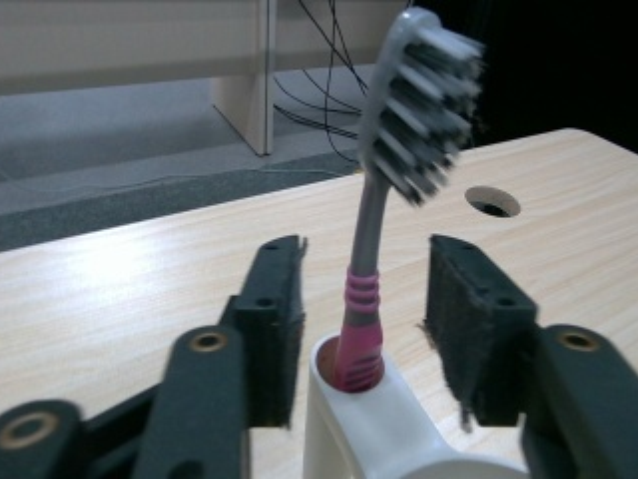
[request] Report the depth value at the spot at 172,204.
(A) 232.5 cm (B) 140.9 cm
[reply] B
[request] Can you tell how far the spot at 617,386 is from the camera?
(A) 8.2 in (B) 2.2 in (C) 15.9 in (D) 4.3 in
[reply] B
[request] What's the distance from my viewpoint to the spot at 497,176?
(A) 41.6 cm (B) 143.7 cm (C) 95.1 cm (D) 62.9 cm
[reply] A
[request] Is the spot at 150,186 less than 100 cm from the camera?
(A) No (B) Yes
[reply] A
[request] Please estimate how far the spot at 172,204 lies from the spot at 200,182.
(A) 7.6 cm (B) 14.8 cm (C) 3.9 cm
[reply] B
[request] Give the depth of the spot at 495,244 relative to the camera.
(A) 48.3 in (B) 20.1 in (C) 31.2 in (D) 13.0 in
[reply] D
